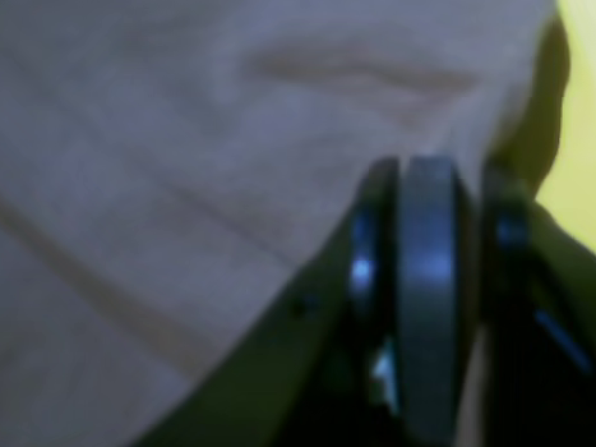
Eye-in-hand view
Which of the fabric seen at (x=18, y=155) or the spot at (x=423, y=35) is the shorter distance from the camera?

the spot at (x=423, y=35)

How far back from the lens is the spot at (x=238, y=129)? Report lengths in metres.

0.138 m

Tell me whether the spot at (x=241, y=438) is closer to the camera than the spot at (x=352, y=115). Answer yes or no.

yes

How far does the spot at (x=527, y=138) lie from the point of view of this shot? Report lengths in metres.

0.133 m

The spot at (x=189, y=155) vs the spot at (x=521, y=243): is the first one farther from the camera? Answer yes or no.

yes

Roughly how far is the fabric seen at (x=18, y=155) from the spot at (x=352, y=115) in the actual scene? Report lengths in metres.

0.065 m

